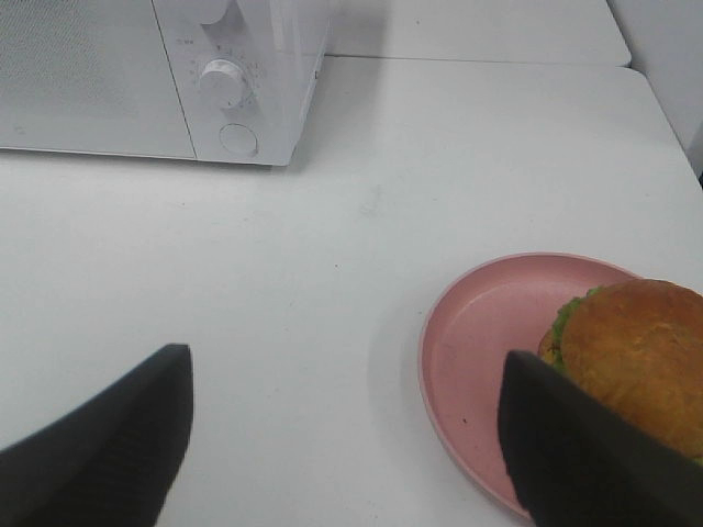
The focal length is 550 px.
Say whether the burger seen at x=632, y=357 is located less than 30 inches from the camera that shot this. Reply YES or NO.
YES

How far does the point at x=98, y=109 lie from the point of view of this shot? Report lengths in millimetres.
roughly 507 millimetres

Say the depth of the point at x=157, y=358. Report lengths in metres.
roughly 0.11 metres

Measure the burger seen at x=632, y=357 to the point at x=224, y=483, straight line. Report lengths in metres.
roughly 0.25 metres

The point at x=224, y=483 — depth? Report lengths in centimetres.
roughly 34 centimetres

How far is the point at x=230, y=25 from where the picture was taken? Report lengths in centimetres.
roughly 43 centimetres

